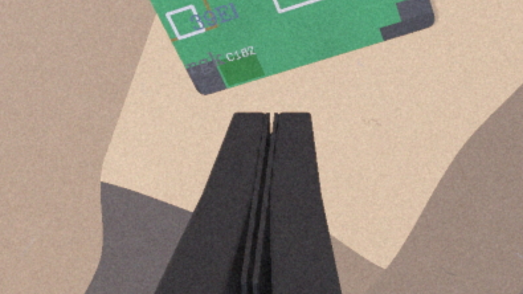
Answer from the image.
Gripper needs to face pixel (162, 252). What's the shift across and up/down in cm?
Slide 5.9cm left and 12.3cm down.

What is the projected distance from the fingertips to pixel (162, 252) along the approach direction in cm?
About 9.1cm, forward only.

